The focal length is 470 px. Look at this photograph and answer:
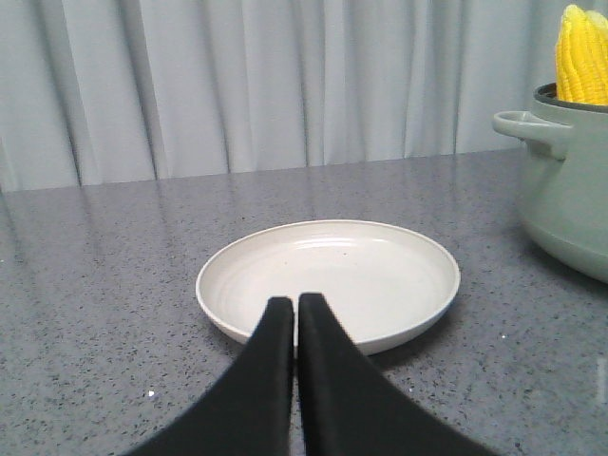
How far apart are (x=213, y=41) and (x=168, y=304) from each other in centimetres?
47.4

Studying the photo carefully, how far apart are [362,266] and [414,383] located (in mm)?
140

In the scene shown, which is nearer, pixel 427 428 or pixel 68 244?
pixel 427 428

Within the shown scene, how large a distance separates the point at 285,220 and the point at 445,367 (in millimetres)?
290

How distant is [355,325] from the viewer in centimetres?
32.9

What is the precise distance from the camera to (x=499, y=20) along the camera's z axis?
2.302 feet

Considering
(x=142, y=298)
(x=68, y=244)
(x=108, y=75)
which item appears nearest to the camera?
(x=142, y=298)

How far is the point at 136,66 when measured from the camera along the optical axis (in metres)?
0.73

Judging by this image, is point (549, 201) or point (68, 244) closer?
point (549, 201)

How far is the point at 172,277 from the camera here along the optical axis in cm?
43.6

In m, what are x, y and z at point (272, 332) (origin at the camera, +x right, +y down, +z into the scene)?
(-0.004, 0.025, 0.097)

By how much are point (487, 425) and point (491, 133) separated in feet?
2.00

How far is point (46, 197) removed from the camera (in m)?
0.73

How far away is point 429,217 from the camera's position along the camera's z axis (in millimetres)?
520

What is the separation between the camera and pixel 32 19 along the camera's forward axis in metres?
0.70

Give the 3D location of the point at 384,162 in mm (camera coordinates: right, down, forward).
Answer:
(146, -74, 761)

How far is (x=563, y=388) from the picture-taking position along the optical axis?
26.5 cm

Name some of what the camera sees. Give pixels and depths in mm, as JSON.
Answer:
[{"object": "white plate", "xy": [328, 279], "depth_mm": 392}]
